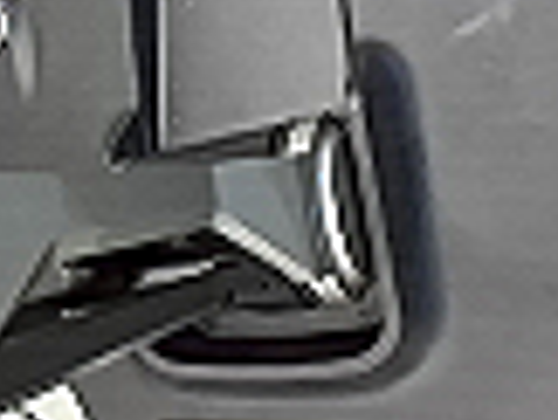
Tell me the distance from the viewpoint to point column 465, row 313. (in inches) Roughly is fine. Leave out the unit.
16
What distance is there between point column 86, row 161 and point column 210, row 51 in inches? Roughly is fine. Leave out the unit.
6
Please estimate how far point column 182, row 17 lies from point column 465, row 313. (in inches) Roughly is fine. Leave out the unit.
14
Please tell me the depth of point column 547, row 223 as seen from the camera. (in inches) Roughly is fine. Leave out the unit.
15
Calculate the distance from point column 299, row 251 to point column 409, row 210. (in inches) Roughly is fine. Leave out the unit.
4
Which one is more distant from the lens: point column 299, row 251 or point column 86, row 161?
point column 86, row 161
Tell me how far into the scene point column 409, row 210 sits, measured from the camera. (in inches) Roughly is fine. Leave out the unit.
16
